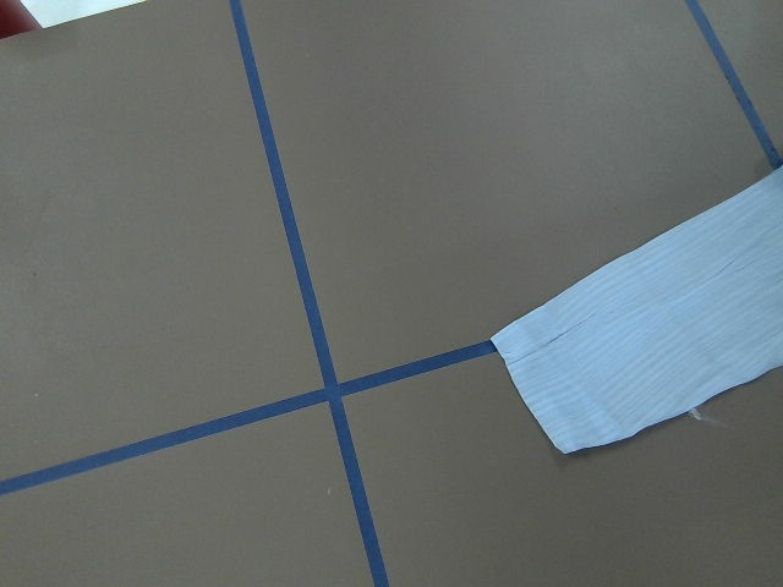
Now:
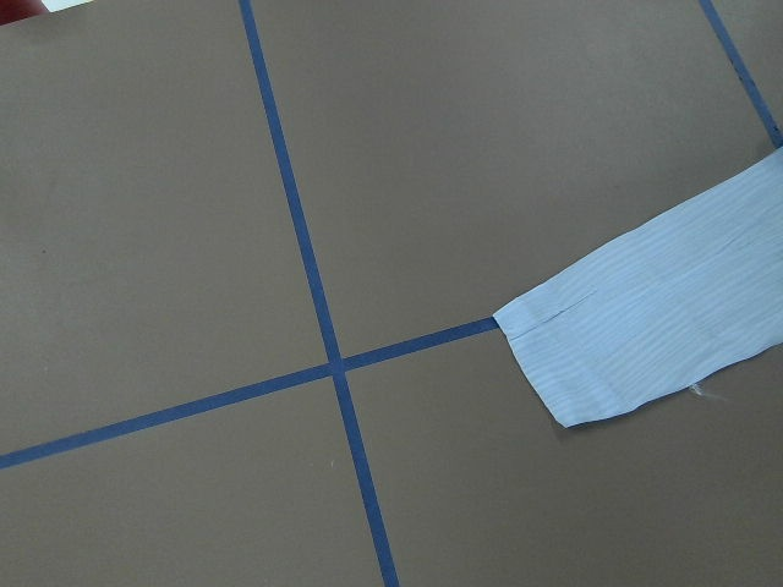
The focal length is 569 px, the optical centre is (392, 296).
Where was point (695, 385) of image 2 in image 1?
[694, 410]
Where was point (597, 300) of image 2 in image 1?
[596, 323]
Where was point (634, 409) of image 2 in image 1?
[633, 434]
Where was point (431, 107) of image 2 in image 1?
[427, 126]
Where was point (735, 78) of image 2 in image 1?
[733, 98]
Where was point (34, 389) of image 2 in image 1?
[25, 415]
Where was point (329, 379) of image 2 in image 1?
[325, 405]
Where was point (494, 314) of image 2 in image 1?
[492, 338]
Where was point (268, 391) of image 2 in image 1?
[263, 417]
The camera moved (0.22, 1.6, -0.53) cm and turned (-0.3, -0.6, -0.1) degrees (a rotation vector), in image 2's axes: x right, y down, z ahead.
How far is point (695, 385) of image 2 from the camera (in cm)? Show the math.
Match in image 1: (694, 410)
Lens distortion: small
Without the rotation = (694, 410) rotated by (0.3, 0.6, 0.1) degrees = (701, 408)
Parallax in y = 408 - 385 = 23 px
Pixels from centre = 408 - 296 = 112 px
Depth = (focal length * move down - pixels from centre * move ahead) / parallax = (569 * 1.6 - 112 * (-0.53)) / 23 = (910.4 - (-59.36)) / 23 = 969.76 / 23 = 42.2 cm
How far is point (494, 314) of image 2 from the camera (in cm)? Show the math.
Match in image 1: (492, 338)
Lens distortion: small
Without the rotation = (492, 338) rotated by (0.3, 0.6, 0.1) degrees = (498, 335)
Parallax in y = 335 - 314 = 21 px
Pixels from centre = 335 - 296 = 39 px
Depth = (focal length * move down - pixels from centre * move ahead) / parallax = (569 * 1.6 - 39 * (-0.53)) / 21 = (910.4 - (-20.67)) / 21 = 931.07 / 21 = 44.3 cm
